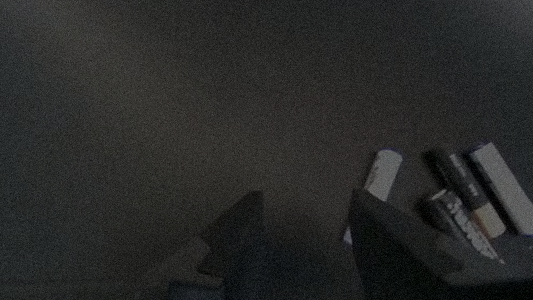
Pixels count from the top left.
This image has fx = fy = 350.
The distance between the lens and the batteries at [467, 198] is 0.148 m.
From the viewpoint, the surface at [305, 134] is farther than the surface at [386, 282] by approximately 0.081 m.
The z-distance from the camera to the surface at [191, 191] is 0.151 m.
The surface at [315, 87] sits 0.165 m from the camera.
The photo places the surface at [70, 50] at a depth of 0.159 m.
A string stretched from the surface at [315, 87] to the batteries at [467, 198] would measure 0.084 m.
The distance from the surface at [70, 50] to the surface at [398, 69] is 0.157 m.
